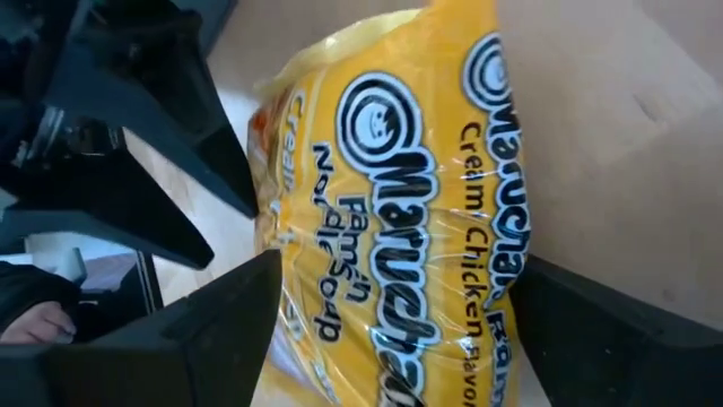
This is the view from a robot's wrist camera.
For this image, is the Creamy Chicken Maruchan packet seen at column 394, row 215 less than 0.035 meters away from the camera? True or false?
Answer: False
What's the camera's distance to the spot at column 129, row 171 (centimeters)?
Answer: 15.9 centimeters
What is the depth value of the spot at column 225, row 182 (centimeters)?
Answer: 12.6 centimeters
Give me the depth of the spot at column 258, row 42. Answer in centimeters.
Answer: 19.1 centimeters
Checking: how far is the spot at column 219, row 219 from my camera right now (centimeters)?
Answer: 22.2 centimeters
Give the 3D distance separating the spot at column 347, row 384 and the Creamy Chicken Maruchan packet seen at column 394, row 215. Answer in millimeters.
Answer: 45 millimeters
